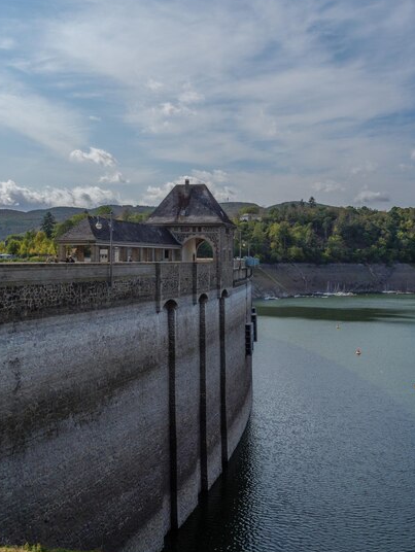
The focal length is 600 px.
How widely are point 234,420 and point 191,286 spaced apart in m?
12.2

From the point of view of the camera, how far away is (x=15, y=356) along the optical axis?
611 inches

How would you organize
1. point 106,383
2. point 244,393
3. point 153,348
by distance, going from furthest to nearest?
point 244,393 → point 153,348 → point 106,383

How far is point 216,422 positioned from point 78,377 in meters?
16.7

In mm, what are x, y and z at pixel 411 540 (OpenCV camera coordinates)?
(9095, 11784, 26472)

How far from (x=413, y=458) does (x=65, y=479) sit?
1003 inches

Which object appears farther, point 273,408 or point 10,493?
point 273,408

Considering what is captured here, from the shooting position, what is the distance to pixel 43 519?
16.4 metres

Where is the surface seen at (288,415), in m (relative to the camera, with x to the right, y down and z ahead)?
(6.19, 10.62, 45.26)

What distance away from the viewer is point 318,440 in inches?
1549

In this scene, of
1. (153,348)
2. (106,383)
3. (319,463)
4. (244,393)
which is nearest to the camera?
(106,383)

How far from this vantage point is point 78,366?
61.0 ft

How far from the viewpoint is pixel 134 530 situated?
71.9ft

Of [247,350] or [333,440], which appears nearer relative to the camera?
[333,440]

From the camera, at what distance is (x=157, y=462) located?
2453 centimetres

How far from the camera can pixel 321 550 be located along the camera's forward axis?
25.7m

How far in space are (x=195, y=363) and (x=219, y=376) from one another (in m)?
5.68

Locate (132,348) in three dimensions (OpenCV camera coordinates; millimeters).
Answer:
(-2852, 2755, 22648)

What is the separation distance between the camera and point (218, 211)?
3839 centimetres

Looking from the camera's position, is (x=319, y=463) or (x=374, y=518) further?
(x=319, y=463)

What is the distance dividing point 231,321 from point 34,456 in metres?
24.6

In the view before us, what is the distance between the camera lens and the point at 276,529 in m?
27.6

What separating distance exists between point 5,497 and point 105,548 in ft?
19.5
